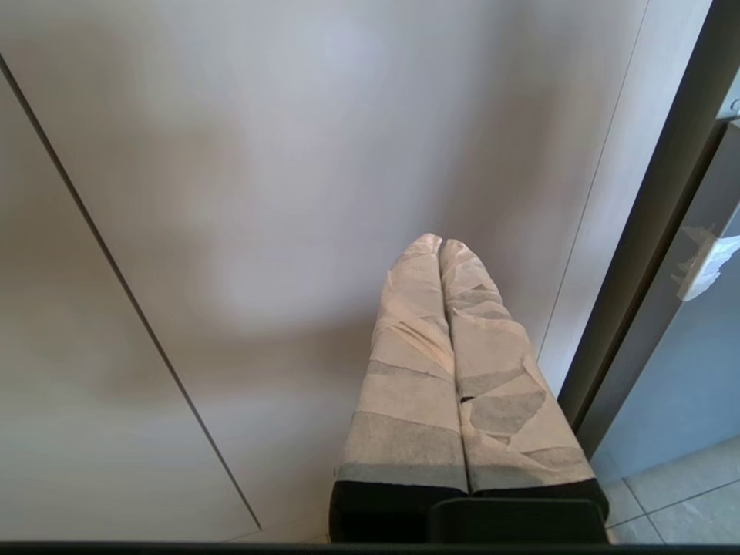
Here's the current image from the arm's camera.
viewer distance to the spot at pixel column 432, row 121 (millimeters): 417
the spot at pixel column 729, row 264 compared to the spot at pixel column 413, row 180, nearer: spot at pixel column 413, row 180
the spot at pixel column 391, row 114 camera depth (millimeters): 402
sensor-to-spot at pixel column 656, row 455 distance (millimeters): 979
depth at the spot at pixel column 29, row 235 (millimeters): 389
the spot at pixel column 731, row 481 depth (millimeters): 1010
measured distance the spot at pixel column 29, row 235 to the spot at pixel column 656, row 455 (millimeters): 1087
